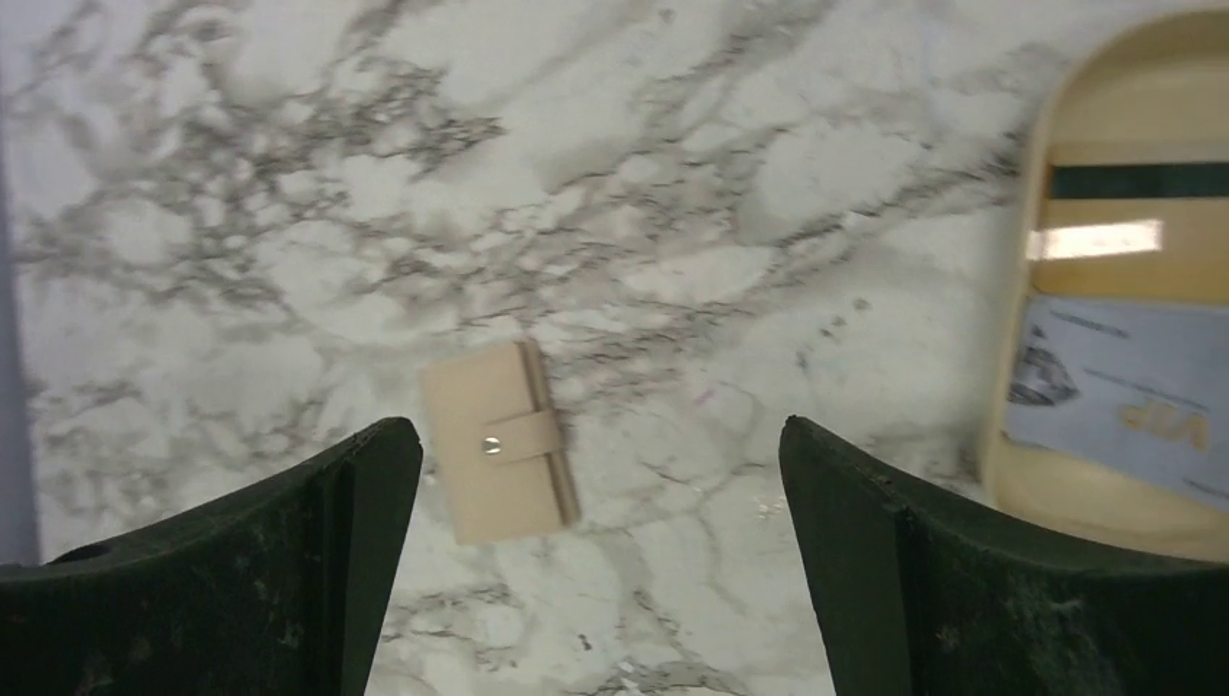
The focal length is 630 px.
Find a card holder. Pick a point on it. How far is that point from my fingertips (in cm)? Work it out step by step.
Where the fingertips would meet: pixel (595, 431), depth ≈ 14.9 cm
Card holder: pixel (497, 441), depth ≈ 33.8 cm
Ahead = object depth - fingertip depth = 33.8 - 14.9 = 18.9 cm
Right of the fingertips ≈ -5.9 cm
Down from the fingertips ≈ 2.9 cm
Distance = √(ahead² + right² + down²) = √(18.9² + (-5.9)² + 2.9²) = 20.0 cm
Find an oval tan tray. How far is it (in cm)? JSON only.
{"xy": [1136, 109], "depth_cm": 23.0}
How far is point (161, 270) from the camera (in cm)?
48.3
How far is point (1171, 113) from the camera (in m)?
0.226
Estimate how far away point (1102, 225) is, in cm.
23.4
